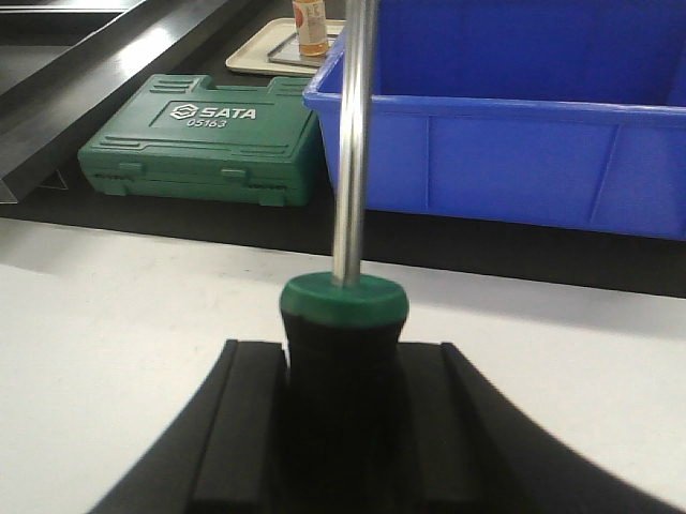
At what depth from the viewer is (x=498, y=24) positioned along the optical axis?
818 millimetres

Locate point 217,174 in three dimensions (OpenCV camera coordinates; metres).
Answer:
(-0.171, -0.090, 0.733)

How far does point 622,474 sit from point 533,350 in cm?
14.3

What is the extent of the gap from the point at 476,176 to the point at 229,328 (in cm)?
34.8

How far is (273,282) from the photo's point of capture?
69.6 cm

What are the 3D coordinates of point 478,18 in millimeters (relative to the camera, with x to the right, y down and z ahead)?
(211, -340, 821)

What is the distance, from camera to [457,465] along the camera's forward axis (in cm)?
7.9

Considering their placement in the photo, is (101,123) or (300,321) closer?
(300,321)

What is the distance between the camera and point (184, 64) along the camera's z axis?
1.09m

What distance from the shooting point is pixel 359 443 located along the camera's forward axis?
10.2 centimetres

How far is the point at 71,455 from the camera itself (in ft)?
1.77

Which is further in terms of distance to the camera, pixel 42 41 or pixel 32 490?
pixel 42 41

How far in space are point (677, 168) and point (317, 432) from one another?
0.59 meters

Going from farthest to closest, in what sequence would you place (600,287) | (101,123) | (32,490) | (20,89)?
(20,89) > (101,123) > (600,287) > (32,490)

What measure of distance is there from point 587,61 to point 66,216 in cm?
83.2

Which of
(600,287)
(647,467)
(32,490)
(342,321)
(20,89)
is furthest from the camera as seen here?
(20,89)

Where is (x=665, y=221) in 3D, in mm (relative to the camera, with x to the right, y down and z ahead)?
(369, -21, 609)

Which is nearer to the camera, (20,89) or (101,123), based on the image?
(101,123)

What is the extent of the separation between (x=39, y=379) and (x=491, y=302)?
53.3 centimetres

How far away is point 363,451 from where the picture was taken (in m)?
0.10

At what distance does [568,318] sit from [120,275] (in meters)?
0.58

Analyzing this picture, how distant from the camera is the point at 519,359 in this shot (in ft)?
1.88

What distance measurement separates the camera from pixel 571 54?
0.81 meters
